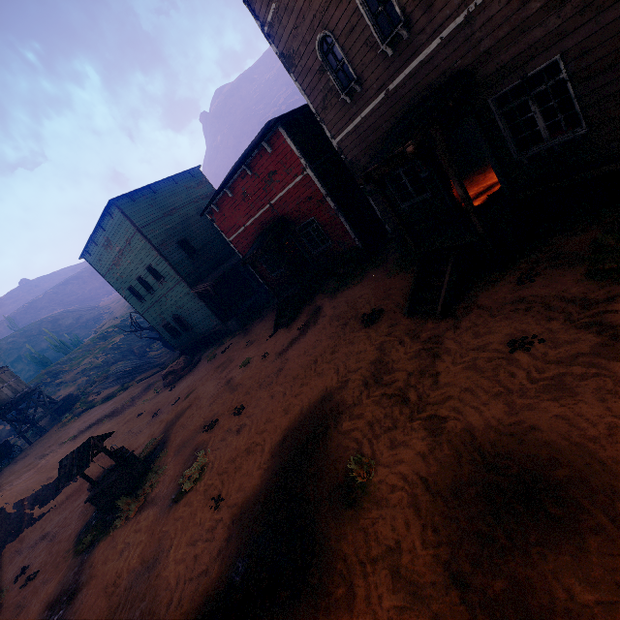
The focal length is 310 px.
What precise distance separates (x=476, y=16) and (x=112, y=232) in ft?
72.3

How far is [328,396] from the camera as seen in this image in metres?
7.90

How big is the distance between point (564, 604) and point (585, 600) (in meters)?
0.18

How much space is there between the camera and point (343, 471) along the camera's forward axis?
566cm

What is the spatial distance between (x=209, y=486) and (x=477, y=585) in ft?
21.8

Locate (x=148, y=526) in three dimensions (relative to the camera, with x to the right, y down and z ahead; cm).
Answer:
(-438, 588, 841)

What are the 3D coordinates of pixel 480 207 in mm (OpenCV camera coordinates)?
(4807, -2890, 8766)

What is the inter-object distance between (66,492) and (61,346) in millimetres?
45496

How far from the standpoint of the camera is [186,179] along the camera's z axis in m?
23.4

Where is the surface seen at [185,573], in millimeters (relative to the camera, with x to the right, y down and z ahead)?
(-2438, 5169, 6070)

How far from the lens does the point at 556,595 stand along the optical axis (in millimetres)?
2914

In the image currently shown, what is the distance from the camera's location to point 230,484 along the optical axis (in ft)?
24.7

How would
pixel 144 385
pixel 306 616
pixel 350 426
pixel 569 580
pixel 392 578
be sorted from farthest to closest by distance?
1. pixel 144 385
2. pixel 350 426
3. pixel 306 616
4. pixel 392 578
5. pixel 569 580

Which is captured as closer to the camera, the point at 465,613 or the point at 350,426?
the point at 465,613

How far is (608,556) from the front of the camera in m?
2.90

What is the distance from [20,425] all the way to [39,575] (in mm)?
20989

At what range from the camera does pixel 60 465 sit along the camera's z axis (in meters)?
10.9

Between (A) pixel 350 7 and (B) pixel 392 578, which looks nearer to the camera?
(B) pixel 392 578

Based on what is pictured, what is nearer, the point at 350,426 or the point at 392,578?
the point at 392,578

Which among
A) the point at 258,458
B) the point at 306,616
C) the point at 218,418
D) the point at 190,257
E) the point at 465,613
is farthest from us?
the point at 190,257

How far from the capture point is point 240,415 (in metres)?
10.3

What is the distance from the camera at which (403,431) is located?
5516 millimetres

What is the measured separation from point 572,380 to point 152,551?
9.29m
